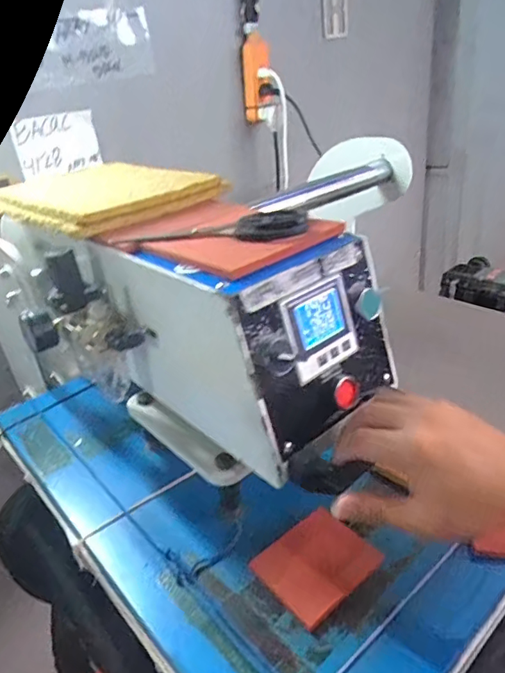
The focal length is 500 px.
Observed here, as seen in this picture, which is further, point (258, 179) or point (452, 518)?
point (258, 179)

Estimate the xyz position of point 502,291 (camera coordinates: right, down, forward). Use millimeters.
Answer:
(693, -125, 1381)

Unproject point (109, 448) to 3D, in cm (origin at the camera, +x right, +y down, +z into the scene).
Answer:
(-17.6, 13.9, 61.4)

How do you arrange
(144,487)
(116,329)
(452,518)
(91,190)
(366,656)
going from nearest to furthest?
1. (452,518)
2. (366,656)
3. (116,329)
4. (144,487)
5. (91,190)

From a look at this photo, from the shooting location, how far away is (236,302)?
1.155 ft

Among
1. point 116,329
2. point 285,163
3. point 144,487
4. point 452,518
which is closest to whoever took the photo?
point 452,518

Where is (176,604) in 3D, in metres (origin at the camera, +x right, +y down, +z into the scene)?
(-0.064, 0.227, 0.422)

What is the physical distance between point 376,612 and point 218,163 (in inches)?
43.99

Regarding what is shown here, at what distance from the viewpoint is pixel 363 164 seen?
1050 mm

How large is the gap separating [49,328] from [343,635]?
1.256 ft

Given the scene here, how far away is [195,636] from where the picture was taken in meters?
0.398

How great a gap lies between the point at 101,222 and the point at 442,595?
1.484ft

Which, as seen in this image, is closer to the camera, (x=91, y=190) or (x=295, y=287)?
(x=295, y=287)

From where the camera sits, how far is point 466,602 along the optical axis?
0.404 m

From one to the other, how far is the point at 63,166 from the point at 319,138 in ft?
5.400

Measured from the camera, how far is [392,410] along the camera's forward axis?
14.54 inches

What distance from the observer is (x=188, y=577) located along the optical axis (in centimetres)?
44.4

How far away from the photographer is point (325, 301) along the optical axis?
0.407 metres

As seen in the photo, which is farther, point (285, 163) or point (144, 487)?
point (285, 163)

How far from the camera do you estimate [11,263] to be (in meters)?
0.595

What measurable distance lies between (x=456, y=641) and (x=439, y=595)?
0.033 meters

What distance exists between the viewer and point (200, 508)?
51.3 cm

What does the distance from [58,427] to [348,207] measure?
0.719 meters
